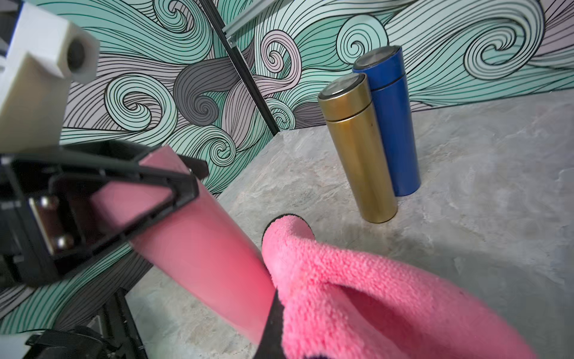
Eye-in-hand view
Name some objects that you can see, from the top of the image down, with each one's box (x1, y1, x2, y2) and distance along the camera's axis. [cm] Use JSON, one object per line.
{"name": "blue thermos bottle", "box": [352, 46, 420, 196], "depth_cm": 25.4}
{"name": "gold thermos bottle", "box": [318, 73, 397, 223], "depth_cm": 24.2}

